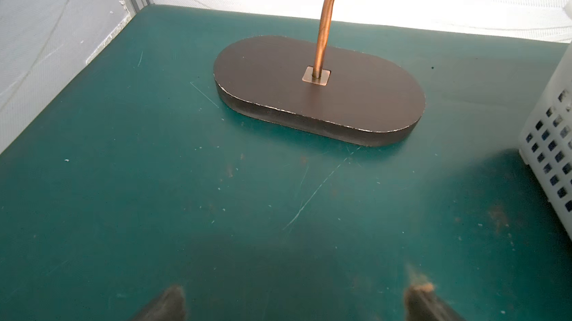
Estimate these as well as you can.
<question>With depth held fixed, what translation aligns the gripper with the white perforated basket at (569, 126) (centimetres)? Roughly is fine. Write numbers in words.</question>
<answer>nineteen centimetres right, four centimetres up</answer>
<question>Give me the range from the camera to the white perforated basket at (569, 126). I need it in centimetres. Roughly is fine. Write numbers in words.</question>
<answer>sixteen centimetres</answer>
